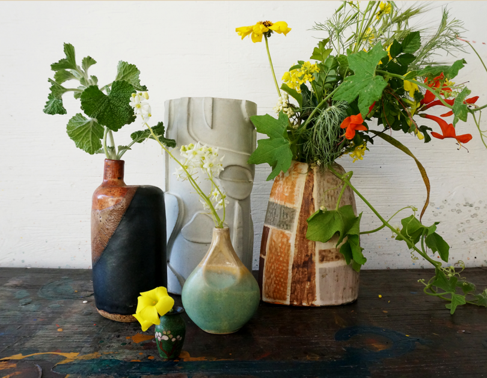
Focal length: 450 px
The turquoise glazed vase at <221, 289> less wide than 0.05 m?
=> No
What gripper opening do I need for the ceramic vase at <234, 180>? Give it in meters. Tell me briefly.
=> Roughly 0.113 m.
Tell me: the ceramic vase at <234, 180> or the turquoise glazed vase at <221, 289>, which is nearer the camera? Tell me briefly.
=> The turquoise glazed vase sits closer.
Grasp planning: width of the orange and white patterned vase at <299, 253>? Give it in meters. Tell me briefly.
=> 0.095 m wide.
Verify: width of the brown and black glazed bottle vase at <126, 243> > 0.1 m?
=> No
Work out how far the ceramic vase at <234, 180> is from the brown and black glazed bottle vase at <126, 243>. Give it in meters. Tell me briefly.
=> I get 0.165 m.
